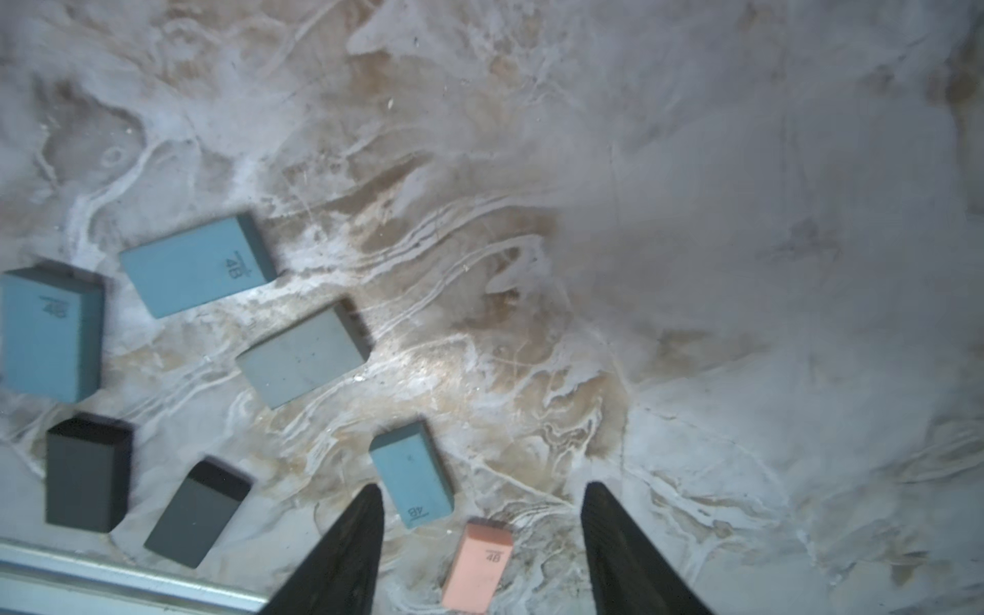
Scrolling through this picture from its lower end, which of the blue-grey eraser located at (192, 267) or the dark grey eraser located at (206, 500) do you come across first? Format: JSON
Answer: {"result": "the dark grey eraser"}
If a scanner read this picture from top to bottom, which of the dark grey eraser located at (206, 500) or the blue-grey eraser located at (192, 267) would get scanned first? Format: JSON
Answer: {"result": "the blue-grey eraser"}
